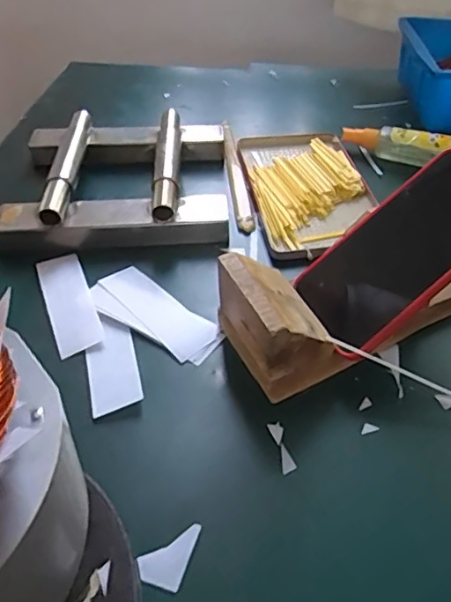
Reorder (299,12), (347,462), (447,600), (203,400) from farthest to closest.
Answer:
(299,12), (203,400), (347,462), (447,600)

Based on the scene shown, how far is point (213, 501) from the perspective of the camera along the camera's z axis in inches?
13.31

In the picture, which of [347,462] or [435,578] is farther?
[347,462]

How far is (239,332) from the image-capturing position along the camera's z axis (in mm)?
397

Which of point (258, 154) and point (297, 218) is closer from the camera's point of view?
point (297, 218)

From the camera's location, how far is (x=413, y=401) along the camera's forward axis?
38.0cm

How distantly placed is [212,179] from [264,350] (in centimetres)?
29.0

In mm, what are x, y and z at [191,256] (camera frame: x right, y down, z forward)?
(-29, -40, 501)

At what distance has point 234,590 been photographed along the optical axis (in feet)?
1.009

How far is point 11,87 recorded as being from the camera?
1.178 m

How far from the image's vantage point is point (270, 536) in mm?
325

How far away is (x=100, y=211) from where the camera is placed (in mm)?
493

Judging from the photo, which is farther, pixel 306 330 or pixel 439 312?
pixel 439 312

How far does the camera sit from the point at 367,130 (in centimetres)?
59.0

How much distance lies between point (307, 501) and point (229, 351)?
0.122 m

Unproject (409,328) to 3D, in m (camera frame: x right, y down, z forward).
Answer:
(0.138, 0.020, 0.414)

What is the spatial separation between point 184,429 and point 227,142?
0.333 m

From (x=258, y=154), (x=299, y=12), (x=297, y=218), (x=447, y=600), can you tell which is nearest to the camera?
(x=447, y=600)

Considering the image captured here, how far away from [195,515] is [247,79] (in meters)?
0.600

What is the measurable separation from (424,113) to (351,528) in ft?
1.627

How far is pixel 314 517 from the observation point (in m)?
0.331

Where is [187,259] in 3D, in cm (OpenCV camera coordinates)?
(-3.2, -3.8, 50.0)

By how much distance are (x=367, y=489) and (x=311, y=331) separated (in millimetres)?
98
